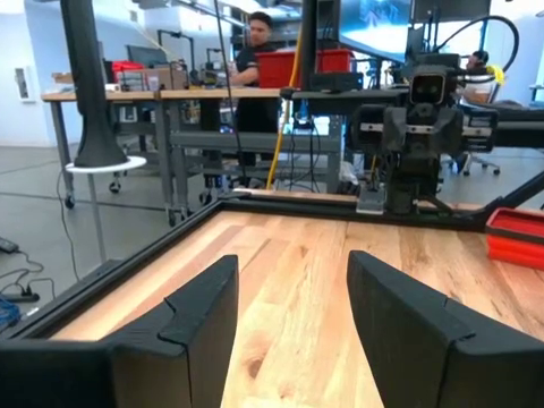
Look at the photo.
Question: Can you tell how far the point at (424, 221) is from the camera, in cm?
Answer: It's 68.1cm away.

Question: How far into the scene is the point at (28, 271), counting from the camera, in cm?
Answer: 207.2cm, roughly.

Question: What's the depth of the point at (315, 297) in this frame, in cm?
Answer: That's 45.6cm.

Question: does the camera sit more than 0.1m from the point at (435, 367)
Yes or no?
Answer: no

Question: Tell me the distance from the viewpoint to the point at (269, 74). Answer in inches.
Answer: Approximately 85.6in.

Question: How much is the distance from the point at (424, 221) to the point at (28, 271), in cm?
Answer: roughly 221.7cm

